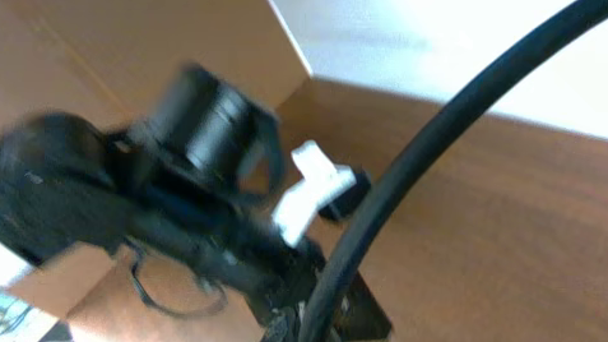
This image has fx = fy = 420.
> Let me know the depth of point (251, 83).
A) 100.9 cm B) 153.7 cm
A
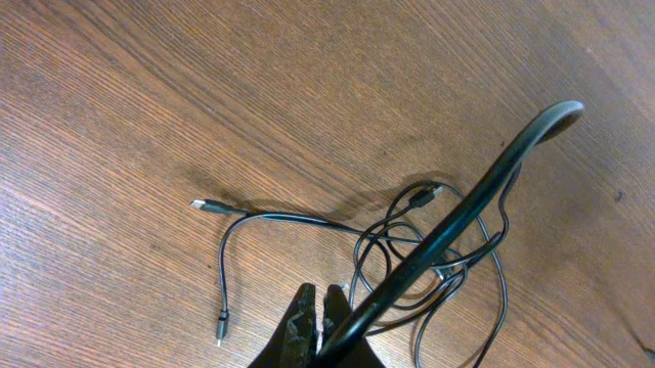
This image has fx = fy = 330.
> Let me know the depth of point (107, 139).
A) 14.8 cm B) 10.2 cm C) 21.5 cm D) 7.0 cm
C
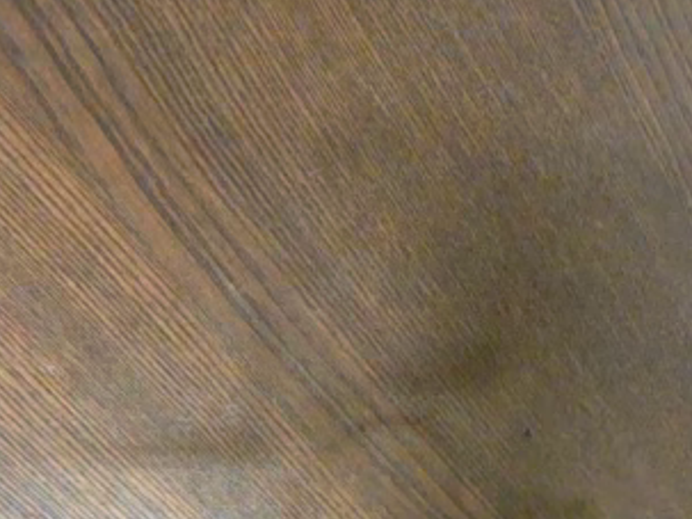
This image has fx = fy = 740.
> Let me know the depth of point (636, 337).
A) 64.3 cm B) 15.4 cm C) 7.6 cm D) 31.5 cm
D
